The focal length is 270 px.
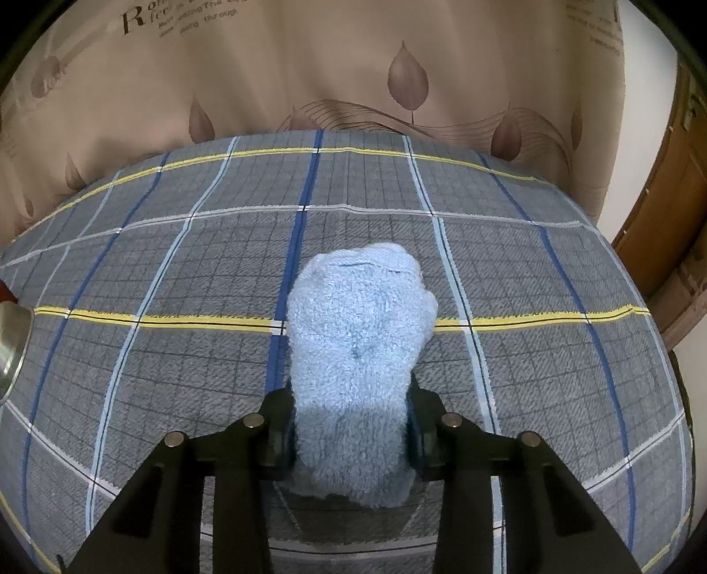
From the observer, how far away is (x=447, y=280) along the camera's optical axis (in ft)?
0.534

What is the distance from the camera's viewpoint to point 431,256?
17.6 centimetres

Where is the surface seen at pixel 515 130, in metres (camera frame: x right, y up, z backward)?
(0.230, 0.238, -0.277)

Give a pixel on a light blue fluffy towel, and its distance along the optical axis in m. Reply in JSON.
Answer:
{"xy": [358, 336], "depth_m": 0.099}

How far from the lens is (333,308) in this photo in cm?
10.1

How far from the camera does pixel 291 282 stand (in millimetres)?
158

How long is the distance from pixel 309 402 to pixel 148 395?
99 mm

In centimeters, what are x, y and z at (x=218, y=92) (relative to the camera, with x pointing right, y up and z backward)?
(-16.1, 24.9, -22.6)

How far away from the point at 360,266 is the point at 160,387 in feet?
0.399

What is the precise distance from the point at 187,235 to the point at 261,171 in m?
0.106

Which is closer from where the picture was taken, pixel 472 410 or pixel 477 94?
pixel 472 410

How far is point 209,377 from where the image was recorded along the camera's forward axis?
119 millimetres

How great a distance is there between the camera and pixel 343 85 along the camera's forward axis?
24.8 cm

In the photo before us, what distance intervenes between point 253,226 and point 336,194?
0.247 feet

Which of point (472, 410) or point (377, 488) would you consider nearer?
point (377, 488)

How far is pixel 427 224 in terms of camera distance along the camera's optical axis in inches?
7.80

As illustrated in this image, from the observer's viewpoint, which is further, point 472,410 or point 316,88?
point 316,88

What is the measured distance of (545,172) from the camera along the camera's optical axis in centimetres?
31.6
